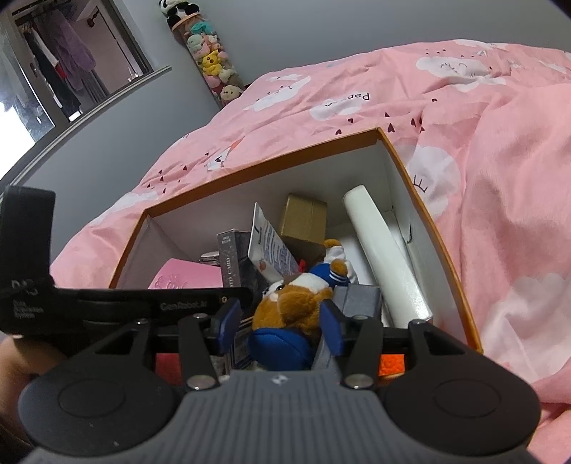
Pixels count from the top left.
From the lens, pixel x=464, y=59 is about 48cm away.
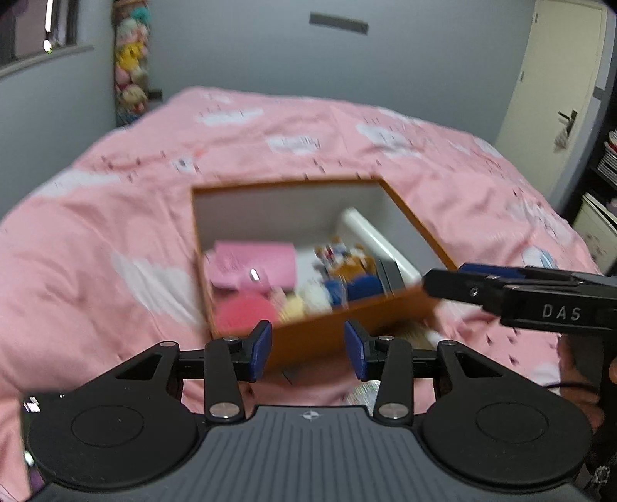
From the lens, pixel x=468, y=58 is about 167cm away.
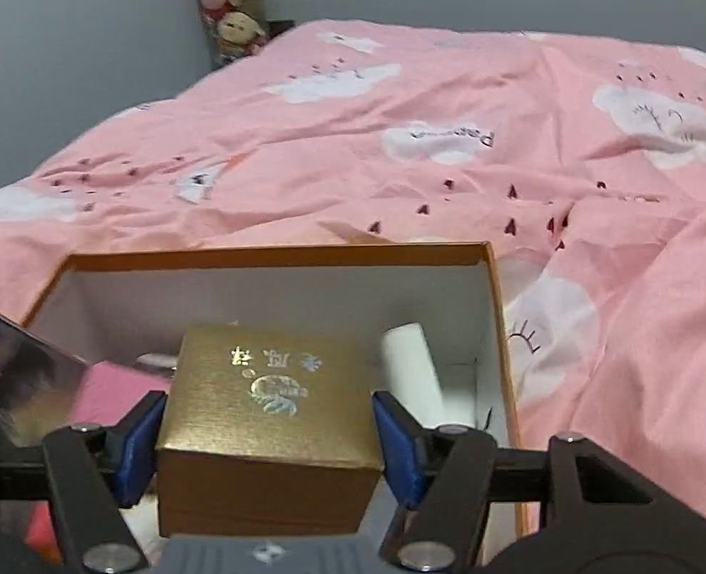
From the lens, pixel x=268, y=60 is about 103cm away.
